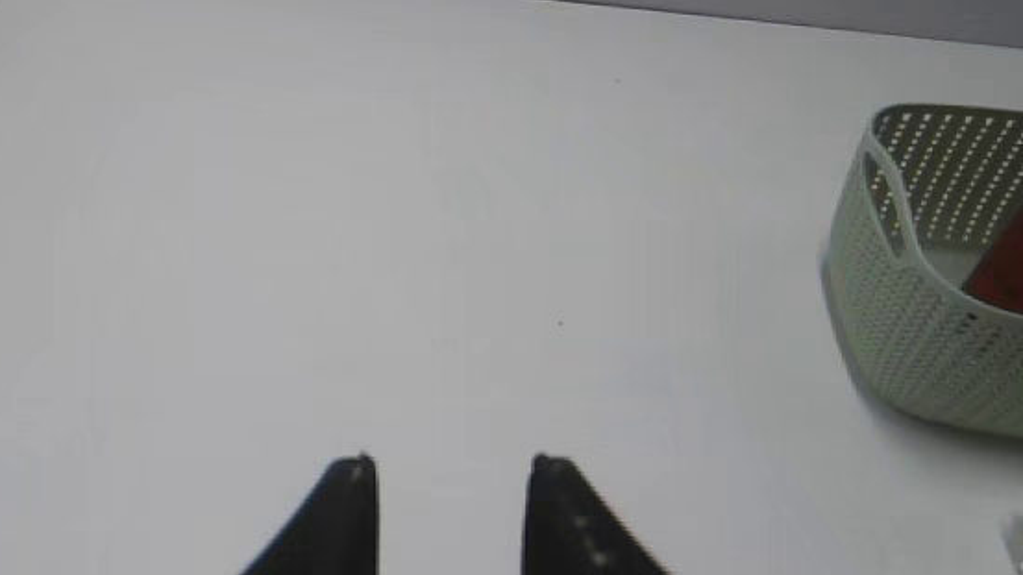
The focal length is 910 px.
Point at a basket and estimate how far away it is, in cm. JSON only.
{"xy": [922, 328], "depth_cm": 36.7}
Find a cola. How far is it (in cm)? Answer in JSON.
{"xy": [1005, 263], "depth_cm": 40.2}
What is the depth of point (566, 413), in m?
0.401
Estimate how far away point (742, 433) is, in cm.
39.9
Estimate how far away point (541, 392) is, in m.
0.409
